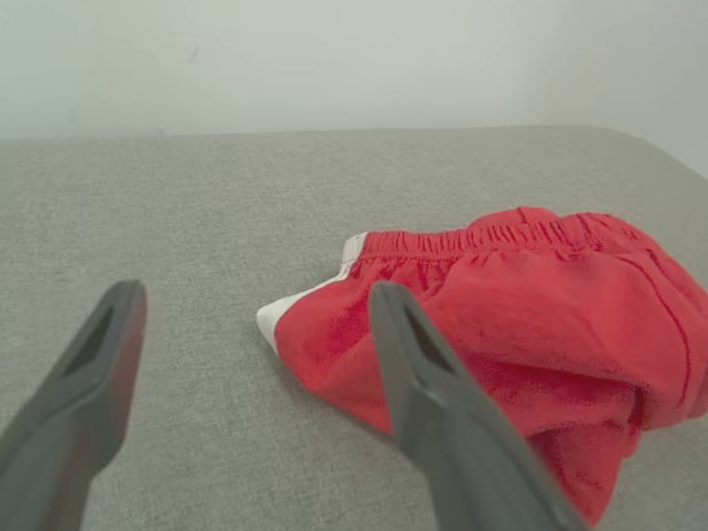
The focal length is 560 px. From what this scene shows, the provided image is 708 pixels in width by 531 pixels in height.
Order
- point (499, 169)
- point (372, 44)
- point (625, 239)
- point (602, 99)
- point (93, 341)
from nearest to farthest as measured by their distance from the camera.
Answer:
point (93, 341), point (625, 239), point (499, 169), point (372, 44), point (602, 99)

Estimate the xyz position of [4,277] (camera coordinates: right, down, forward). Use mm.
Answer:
(-172, 5, 247)

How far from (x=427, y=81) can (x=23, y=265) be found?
1.874 feet

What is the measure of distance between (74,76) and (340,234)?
0.339m

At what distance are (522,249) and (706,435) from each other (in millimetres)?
171

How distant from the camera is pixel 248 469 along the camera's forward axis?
0.720 ft

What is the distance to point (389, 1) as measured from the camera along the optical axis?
0.624m

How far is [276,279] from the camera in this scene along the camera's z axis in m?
0.305

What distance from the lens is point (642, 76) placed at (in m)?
0.901

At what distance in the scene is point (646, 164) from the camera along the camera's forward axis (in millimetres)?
617

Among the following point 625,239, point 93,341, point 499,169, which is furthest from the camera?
point 499,169

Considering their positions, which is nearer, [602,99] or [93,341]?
[93,341]

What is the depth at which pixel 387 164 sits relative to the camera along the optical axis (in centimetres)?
45.6

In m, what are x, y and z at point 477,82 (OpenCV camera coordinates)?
(0.152, -0.232, 0.756)

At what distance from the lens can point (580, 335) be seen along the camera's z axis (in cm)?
20.6

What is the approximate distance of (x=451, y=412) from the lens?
3.37 inches

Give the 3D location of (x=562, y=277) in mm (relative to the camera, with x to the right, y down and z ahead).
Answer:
(76, 5, 227)

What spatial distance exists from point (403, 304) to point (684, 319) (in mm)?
160

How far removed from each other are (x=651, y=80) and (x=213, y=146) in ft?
2.493

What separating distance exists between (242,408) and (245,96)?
450mm

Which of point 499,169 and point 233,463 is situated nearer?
point 233,463

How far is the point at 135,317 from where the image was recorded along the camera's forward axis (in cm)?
9.6
